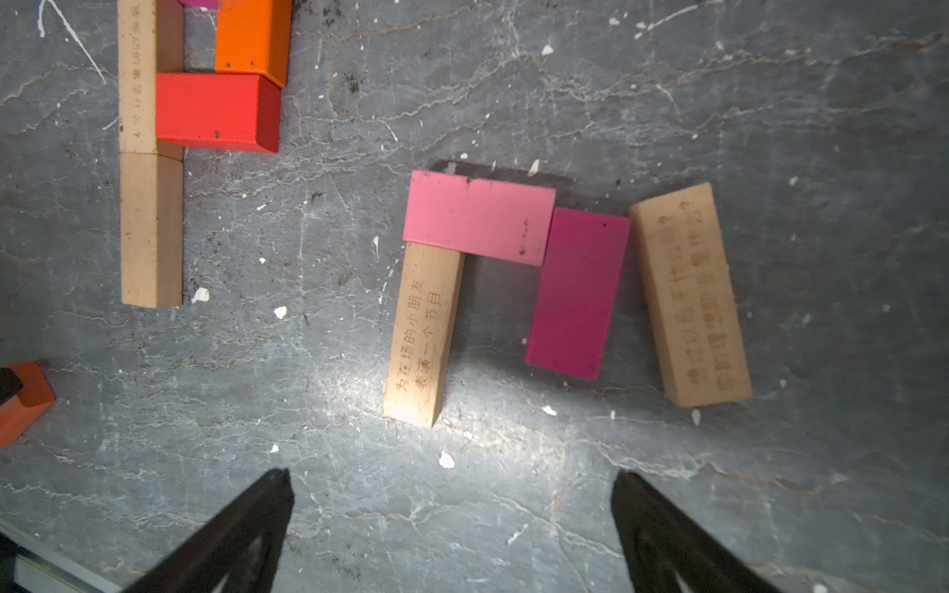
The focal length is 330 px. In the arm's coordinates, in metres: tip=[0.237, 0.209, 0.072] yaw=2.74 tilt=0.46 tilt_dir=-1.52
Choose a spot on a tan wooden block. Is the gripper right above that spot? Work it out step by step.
Tan wooden block: pixel (683, 266)
Where the gripper would land: (488, 405)
Offset right in the picture ≈ 0.075 m
Offset up in the picture ≈ 0.060 m
Picture right, in the arm's axes = (cos(yaw), sin(yaw)) = (cos(2.74), sin(2.74)) = (-0.920, 0.391)
Picture up, in the arm's axes = (-sin(yaw), cos(yaw)) = (-0.391, -0.920)
Move = offset right * picture right + offset up * picture up = 0.075 * (-0.920, 0.391) + 0.060 * (-0.391, -0.920) = (-0.092, -0.026) m
Target = tip + move = (0.237, 0.209) + (-0.092, -0.026) = (0.145, 0.183) m
Distance to move = sqrt((-0.092)^2 + (-0.026)^2) = 0.096 m
Lined up (within 0.02 m)? 0.096 >= 0.02, so no
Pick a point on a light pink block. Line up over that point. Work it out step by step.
Light pink block: pixel (479, 217)
Where the gripper would land: (488, 405)
Offset right in the picture ≈ -0.002 m
Offset up in the picture ≈ 0.079 m
Picture right, in the arm's axes = (cos(yaw), sin(yaw)) = (cos(2.74), sin(2.74)) = (-0.920, 0.391)
Picture up, in the arm's axes = (-sin(yaw), cos(yaw)) = (-0.391, -0.920)
Move = offset right * picture right + offset up * picture up = -0.002 * (-0.920, 0.391) + 0.079 * (-0.391, -0.920) = (-0.029, -0.073) m
Target = tip + move = (0.237, 0.209) + (-0.029, -0.073) = (0.208, 0.136) m
Distance to move = sqrt((-0.029)^2 + (-0.073)^2) = 0.079 m
Lined up already (within 0.02 m)? 0.079 >= 0.02, so no
